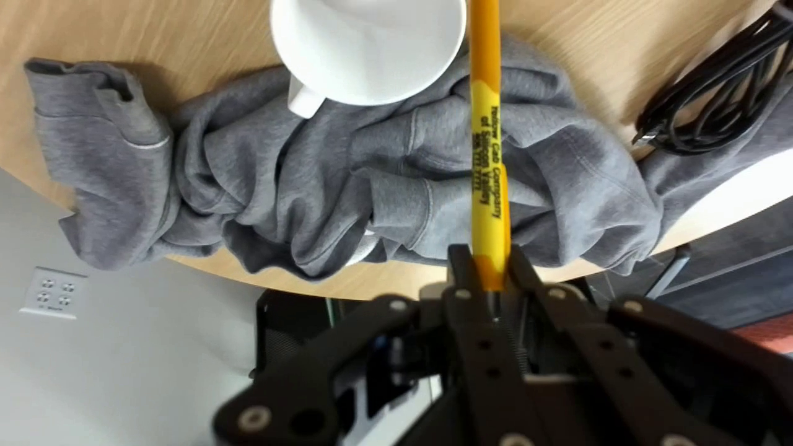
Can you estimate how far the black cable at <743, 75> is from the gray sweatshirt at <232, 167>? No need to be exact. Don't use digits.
sixteen inches
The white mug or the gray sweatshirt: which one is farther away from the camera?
the gray sweatshirt
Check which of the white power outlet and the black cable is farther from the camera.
the white power outlet
